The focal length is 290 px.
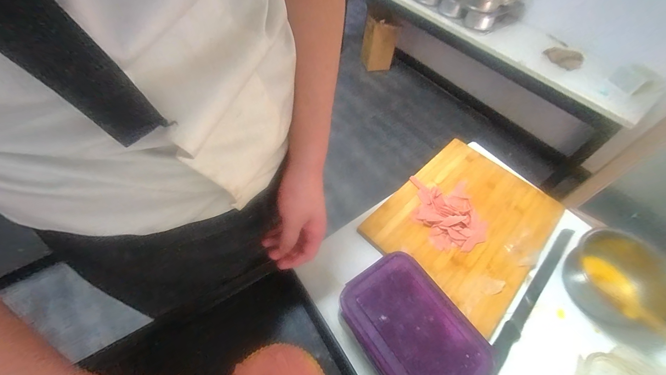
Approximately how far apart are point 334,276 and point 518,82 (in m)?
1.708

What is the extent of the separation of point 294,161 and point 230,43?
0.165m

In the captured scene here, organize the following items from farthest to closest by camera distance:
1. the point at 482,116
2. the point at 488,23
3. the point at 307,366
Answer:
the point at 482,116 → the point at 488,23 → the point at 307,366

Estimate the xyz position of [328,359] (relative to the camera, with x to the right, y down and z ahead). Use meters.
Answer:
(-0.007, 0.280, 0.476)

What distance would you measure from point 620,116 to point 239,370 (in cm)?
167.1

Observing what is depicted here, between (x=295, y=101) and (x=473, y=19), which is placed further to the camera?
(x=473, y=19)

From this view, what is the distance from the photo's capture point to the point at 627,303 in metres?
0.515

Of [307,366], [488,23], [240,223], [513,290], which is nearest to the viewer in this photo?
[240,223]

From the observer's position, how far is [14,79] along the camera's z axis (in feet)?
0.499

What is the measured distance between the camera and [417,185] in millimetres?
680

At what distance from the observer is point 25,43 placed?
0.411 ft

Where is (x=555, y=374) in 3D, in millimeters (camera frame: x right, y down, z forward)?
(415, 348, 544)

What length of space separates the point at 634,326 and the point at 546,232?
7.79 inches

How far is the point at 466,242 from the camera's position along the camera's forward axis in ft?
1.964

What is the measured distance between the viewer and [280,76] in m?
0.309

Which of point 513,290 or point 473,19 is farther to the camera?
point 473,19

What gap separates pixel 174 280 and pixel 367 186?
1.526m

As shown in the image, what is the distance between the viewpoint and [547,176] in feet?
6.187

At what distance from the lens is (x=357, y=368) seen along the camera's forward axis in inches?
17.98

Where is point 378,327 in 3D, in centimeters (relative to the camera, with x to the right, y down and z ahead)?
(6.3, 19.6, 40.7)

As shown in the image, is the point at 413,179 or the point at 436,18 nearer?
the point at 413,179

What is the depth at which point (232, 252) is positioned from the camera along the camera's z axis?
429 mm

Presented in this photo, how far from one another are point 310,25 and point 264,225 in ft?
0.889
